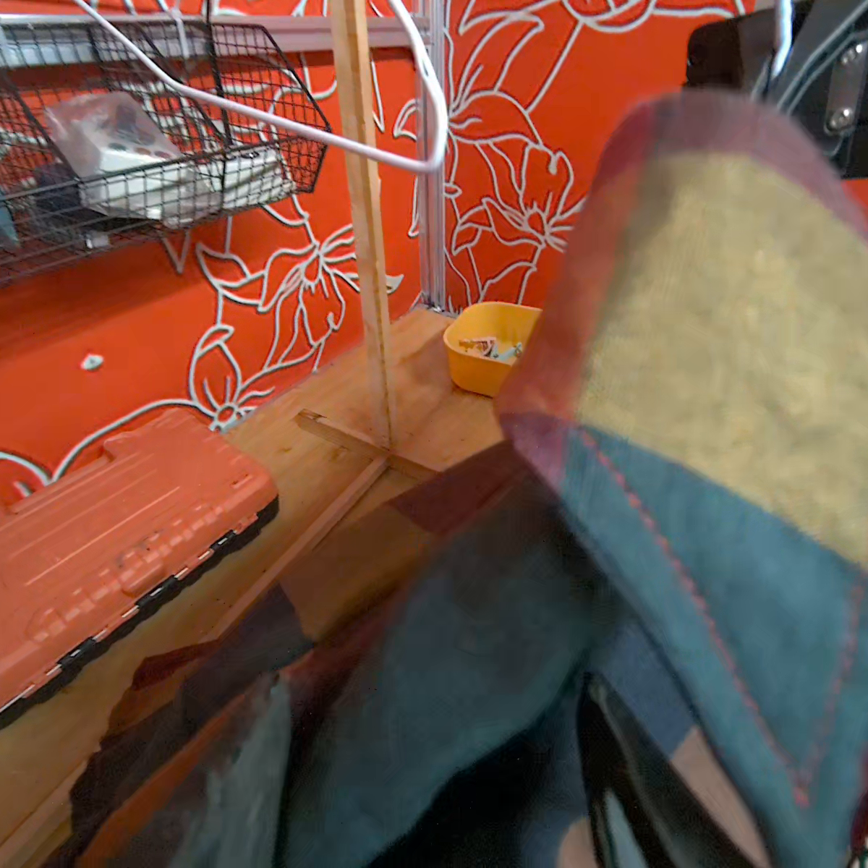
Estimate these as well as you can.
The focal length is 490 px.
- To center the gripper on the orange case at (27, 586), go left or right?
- Hmm, left.
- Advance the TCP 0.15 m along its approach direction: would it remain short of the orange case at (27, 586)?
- Yes.
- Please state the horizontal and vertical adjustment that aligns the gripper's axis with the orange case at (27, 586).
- You'd move 0.326 m to the left and 0.196 m down.
